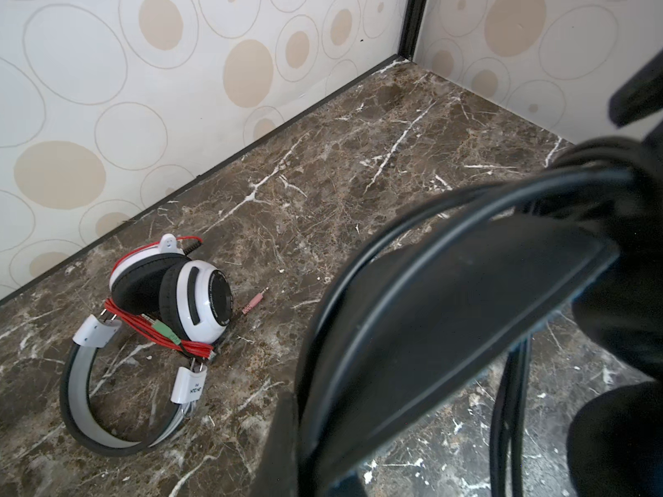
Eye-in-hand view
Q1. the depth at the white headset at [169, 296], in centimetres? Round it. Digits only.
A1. 29

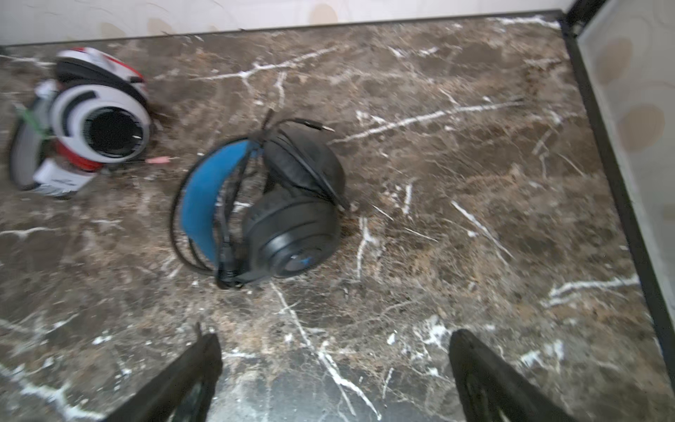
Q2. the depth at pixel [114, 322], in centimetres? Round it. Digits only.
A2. 29

